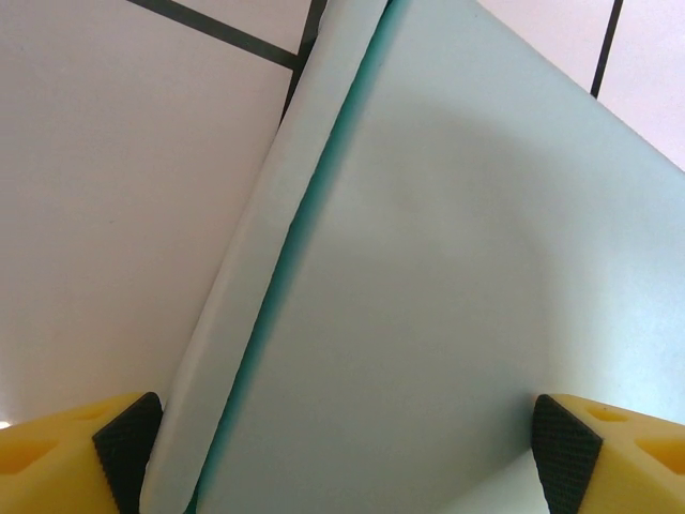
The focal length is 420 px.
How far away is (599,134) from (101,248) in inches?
4.59

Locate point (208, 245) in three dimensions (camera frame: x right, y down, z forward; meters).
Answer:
(-0.032, -0.003, 0.102)

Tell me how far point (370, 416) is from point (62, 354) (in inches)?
2.72

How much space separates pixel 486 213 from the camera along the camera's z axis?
9.1 cm

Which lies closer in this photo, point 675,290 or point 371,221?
point 371,221

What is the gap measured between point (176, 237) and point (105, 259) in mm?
16

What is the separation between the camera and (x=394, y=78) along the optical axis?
7.8 centimetres

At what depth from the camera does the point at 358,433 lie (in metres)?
0.09

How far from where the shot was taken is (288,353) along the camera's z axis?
78 millimetres

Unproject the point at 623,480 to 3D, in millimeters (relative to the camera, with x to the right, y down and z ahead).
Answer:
(44, 34, 65)

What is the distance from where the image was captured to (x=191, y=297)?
0.335 ft

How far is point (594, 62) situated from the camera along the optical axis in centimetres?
14.2

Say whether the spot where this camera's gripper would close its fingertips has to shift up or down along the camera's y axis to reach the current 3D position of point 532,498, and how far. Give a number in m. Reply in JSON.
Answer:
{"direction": "down", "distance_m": 0.025}

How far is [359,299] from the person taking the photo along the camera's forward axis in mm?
83

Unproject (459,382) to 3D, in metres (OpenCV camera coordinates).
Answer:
(0.026, 0.027, 0.093)

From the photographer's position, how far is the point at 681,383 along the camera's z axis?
0.11 meters

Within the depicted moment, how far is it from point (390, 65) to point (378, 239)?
0.106ft

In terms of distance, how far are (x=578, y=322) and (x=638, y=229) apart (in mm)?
28

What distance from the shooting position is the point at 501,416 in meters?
0.10

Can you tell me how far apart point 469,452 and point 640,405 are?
0.05 metres

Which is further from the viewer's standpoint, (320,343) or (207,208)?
(207,208)

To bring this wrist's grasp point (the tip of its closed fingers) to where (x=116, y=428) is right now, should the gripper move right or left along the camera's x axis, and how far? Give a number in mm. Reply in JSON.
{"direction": "left", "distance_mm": 43}

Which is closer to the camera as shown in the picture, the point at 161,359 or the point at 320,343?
the point at 320,343

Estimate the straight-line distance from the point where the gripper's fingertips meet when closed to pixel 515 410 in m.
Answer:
0.04

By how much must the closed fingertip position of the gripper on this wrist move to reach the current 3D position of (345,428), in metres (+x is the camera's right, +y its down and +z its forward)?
(0.000, 0.000, -0.008)
